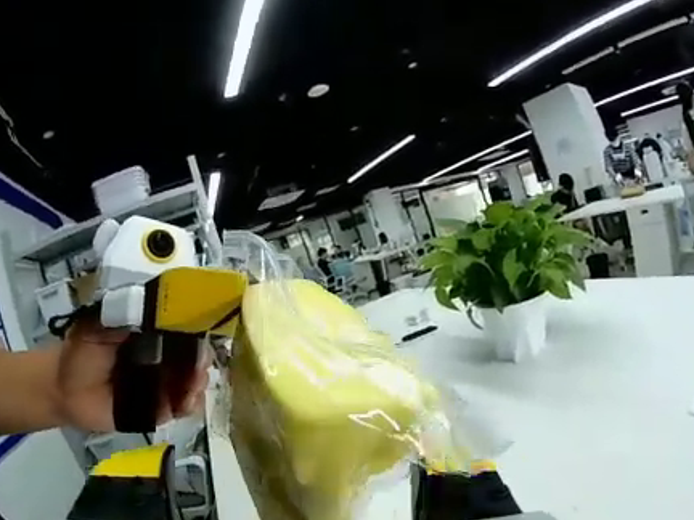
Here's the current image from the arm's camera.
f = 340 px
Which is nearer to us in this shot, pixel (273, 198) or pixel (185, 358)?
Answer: Pixel (185, 358)
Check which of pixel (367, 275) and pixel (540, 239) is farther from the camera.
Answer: Pixel (367, 275)
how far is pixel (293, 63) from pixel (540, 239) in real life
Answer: About 2.85 m
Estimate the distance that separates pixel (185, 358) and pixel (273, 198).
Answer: About 5.68 m
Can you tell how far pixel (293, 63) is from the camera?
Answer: About 2.67 m
